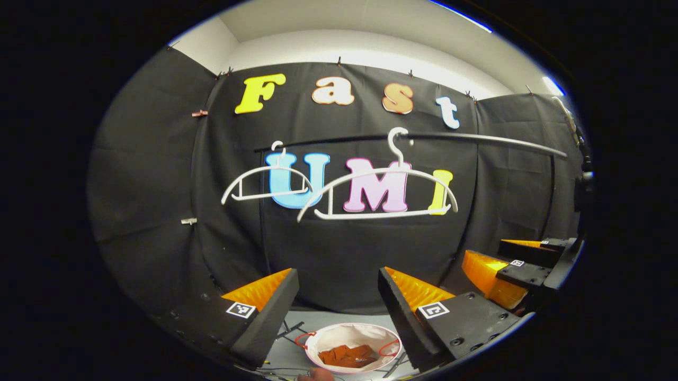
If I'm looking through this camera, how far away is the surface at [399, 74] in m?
0.82
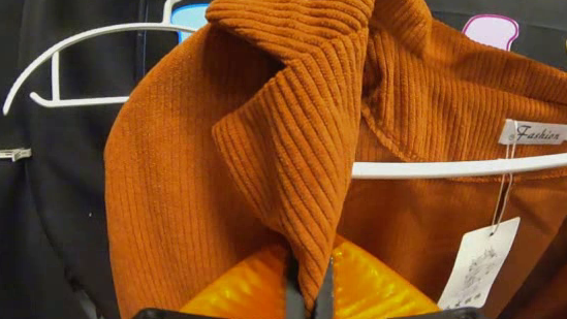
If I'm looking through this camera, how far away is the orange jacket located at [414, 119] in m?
0.14
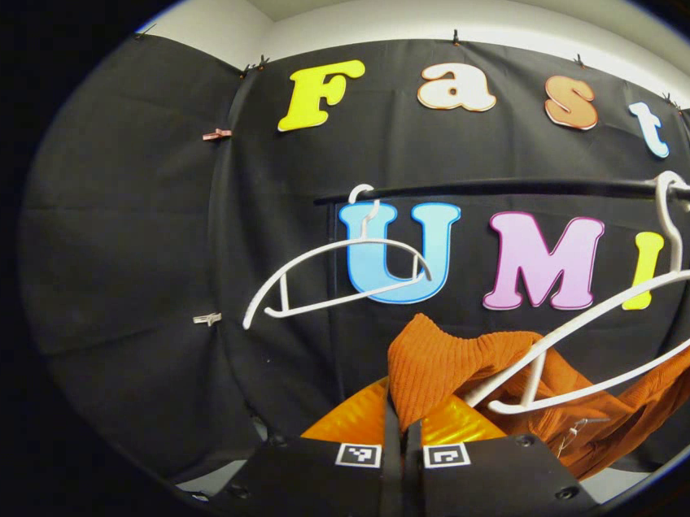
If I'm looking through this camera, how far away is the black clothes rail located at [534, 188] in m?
0.18
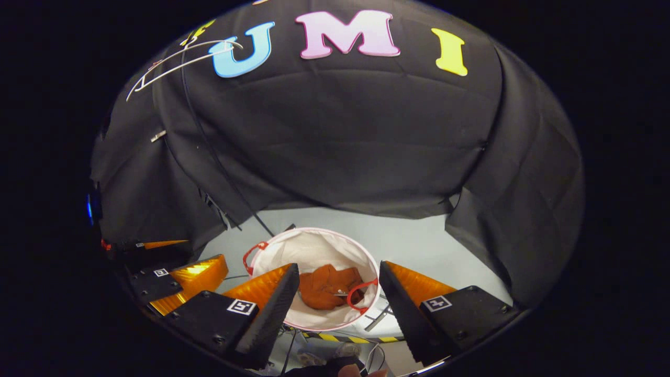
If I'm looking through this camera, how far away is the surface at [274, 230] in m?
1.18
